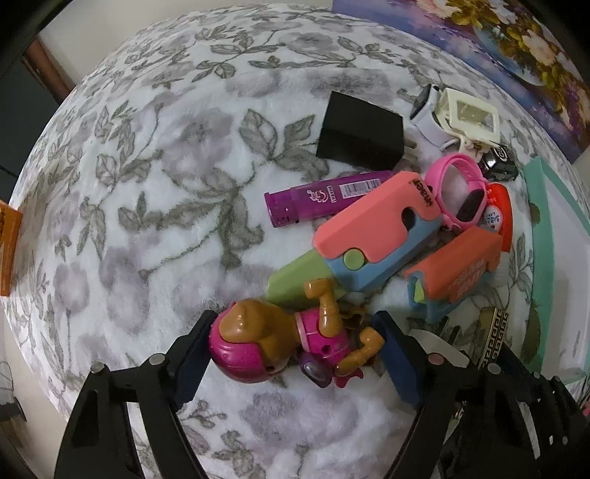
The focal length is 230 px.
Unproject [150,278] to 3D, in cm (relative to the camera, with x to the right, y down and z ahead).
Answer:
(-9.1, 1.6, 12.2)

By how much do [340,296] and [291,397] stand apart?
0.211ft

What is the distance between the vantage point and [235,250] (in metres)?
0.13

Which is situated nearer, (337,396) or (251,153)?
(337,396)

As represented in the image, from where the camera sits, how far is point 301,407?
0.11 metres

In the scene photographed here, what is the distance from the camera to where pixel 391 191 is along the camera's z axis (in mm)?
104

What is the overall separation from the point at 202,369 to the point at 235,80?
199 millimetres

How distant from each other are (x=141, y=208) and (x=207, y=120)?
83 mm

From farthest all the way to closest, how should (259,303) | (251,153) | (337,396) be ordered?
(251,153)
(337,396)
(259,303)

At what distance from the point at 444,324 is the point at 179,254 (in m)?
0.17

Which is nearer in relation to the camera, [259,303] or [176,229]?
[259,303]

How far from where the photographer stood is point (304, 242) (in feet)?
0.42

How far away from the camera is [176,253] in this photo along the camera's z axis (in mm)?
126

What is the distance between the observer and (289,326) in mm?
93

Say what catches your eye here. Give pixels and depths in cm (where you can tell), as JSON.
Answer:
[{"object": "purple lighter", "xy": [325, 195], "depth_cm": 12.1}, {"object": "brown-and-pink toy dog", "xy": [280, 338], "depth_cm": 8.7}, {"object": "orange box", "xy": [7, 251]}]

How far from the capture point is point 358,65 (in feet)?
0.54

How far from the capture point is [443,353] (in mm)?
89

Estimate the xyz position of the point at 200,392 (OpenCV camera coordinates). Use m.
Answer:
(-0.056, 0.083, 0.109)
